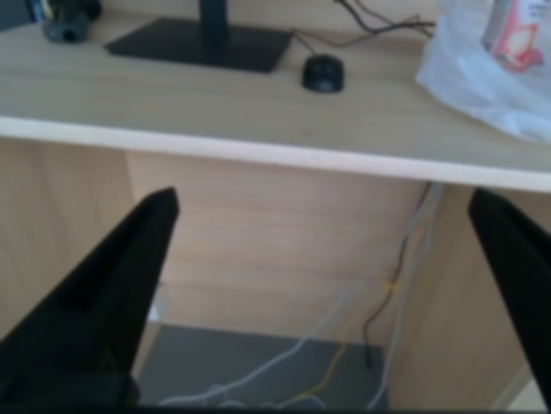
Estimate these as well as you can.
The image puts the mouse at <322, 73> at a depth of 436 mm.
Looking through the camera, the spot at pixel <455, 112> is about 411 mm away.
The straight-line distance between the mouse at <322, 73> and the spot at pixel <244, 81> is 92 mm.
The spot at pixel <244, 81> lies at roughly 452 mm from the camera.
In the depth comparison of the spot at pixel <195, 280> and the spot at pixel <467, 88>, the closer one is the spot at pixel <467, 88>.
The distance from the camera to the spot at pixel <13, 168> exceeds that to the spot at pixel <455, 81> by 189 mm.
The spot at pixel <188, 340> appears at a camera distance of 1197 mm.
